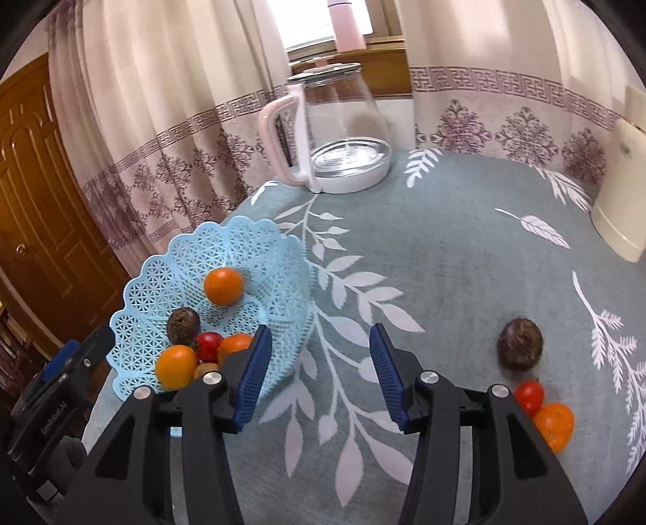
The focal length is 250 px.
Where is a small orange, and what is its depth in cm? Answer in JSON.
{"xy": [223, 286], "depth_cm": 22.9}
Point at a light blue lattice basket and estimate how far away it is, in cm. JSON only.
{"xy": [259, 238], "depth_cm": 24.7}
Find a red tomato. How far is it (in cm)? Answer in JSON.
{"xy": [209, 346], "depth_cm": 18.6}
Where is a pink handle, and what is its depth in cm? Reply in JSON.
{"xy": [271, 137], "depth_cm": 28.7}
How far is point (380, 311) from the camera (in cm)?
20.8
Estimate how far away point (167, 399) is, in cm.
6.6
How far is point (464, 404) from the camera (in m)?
0.063
